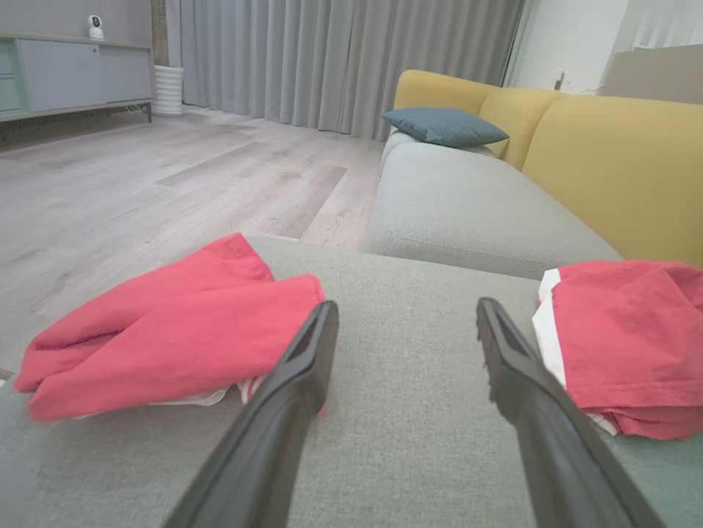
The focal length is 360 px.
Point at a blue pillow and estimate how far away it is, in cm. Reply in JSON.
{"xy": [449, 127], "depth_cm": 165.6}
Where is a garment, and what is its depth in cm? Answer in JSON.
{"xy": [185, 332], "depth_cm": 21.2}
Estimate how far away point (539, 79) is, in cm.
245.0
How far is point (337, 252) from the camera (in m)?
0.478
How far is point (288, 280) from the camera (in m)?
0.263
